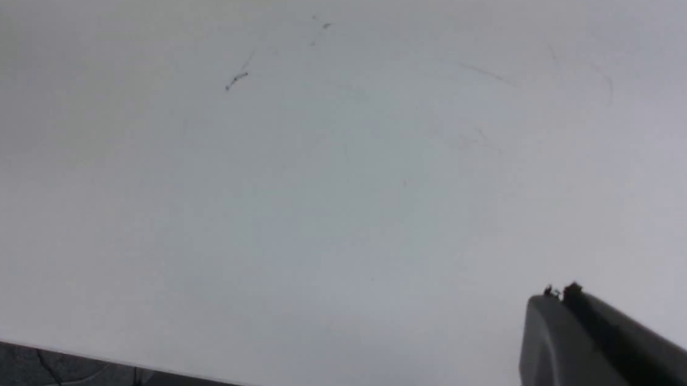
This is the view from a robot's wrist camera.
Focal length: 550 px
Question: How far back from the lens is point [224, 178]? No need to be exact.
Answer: About 34cm.

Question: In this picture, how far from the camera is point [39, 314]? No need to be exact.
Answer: About 36cm.

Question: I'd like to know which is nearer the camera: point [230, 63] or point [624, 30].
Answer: Point [624, 30].

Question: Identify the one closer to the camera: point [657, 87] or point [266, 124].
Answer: Point [657, 87].

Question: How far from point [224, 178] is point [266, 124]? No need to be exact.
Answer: About 4cm.

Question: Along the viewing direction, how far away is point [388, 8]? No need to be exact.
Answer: About 32cm.

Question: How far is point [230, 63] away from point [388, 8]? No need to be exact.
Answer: About 10cm.

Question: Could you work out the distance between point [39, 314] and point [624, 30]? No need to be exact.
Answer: About 38cm.

